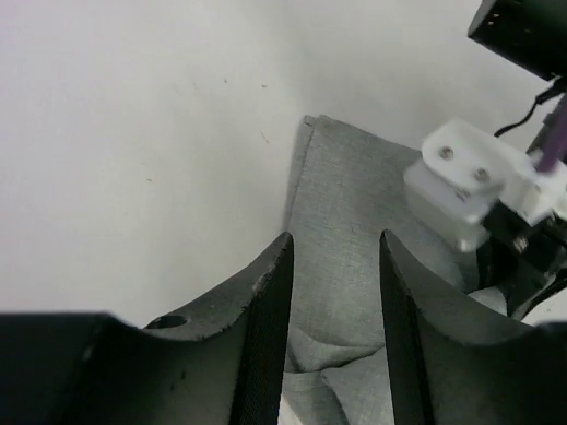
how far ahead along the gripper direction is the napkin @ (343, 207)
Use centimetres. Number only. 10.7
